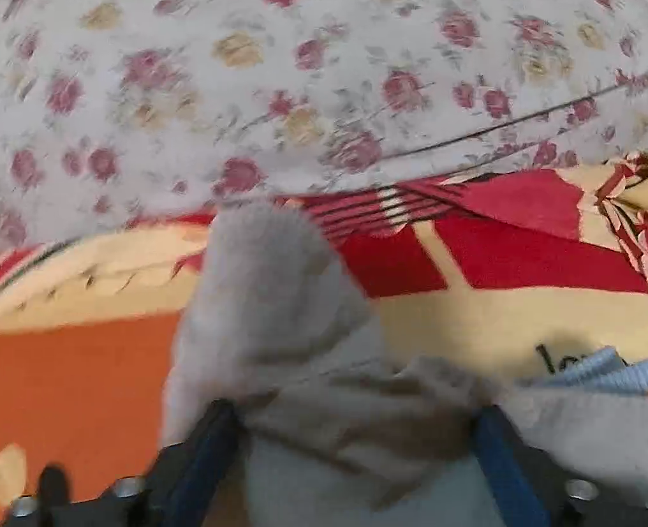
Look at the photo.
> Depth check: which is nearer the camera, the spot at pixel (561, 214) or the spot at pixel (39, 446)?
The spot at pixel (39, 446)
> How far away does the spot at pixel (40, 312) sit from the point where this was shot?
About 22.4 cm
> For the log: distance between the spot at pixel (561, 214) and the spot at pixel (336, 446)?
About 22.1 cm
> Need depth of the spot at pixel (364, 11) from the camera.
About 21.0 cm
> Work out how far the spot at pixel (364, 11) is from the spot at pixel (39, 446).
About 31.2 cm
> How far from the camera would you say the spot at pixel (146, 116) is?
About 21.5 cm
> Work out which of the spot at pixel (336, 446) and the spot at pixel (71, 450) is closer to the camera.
The spot at pixel (336, 446)
